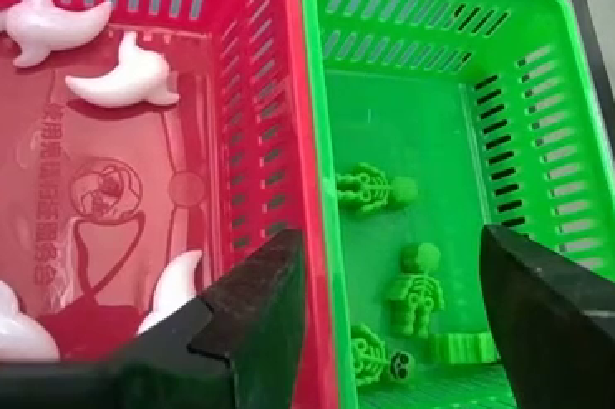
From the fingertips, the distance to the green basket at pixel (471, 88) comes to 148 millimeters.
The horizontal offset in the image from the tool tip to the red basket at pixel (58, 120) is 98 millimeters to the left.
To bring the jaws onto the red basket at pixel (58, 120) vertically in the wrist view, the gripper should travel 11 millimeters up.
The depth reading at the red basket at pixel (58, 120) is 171 millimeters.
